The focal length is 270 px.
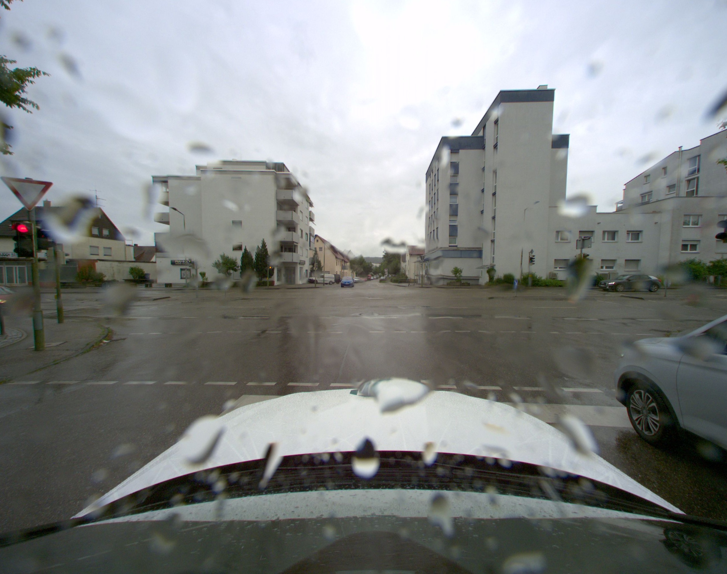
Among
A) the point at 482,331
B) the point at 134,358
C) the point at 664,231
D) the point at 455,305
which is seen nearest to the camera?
the point at 134,358

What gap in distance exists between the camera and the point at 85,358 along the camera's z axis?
6.40 meters

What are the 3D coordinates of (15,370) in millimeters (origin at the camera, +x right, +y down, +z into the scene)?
(-6901, 1643, 5317)

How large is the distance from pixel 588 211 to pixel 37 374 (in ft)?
138

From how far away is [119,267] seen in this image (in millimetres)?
38234

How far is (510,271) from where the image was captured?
31.5 metres

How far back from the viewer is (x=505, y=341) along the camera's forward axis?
7.22 m

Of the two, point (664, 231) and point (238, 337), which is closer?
point (238, 337)

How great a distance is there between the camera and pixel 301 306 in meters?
16.2

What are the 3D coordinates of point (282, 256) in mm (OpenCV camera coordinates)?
(-11498, -3812, 36269)

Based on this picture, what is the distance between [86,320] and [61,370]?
8.98 metres

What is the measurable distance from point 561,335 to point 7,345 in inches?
622

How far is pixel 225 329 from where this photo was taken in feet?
32.4

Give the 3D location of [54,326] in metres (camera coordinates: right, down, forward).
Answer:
(-12.29, 1.58, 10.65)

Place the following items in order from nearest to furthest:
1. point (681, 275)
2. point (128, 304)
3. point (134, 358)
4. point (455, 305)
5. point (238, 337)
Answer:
1. point (134, 358)
2. point (238, 337)
3. point (455, 305)
4. point (128, 304)
5. point (681, 275)

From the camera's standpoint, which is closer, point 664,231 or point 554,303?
point 554,303

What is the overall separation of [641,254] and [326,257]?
5433 centimetres

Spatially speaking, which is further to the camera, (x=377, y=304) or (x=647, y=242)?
(x=647, y=242)

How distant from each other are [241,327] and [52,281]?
40.4 metres

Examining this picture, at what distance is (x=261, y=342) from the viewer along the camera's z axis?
7.52 metres

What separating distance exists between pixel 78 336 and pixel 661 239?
159 feet

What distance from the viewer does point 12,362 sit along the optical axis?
5.78 metres

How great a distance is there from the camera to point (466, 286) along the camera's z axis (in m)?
30.2
